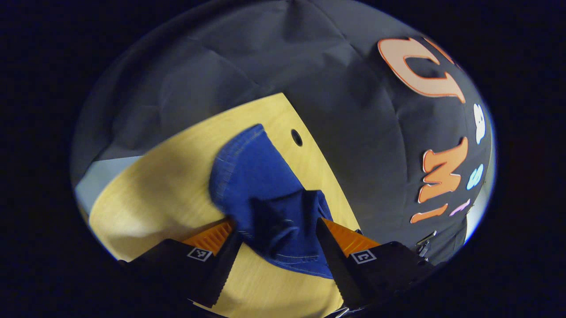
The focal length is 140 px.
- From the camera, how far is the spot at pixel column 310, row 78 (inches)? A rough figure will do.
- 16 inches
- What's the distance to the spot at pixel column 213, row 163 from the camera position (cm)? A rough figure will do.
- 15 centimeters
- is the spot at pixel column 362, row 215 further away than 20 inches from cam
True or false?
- true
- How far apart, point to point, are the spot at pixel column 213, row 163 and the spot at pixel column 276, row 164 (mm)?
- 123 millimeters
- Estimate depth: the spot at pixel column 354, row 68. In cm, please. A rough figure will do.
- 31 centimeters
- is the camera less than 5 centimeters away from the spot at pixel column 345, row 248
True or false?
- false
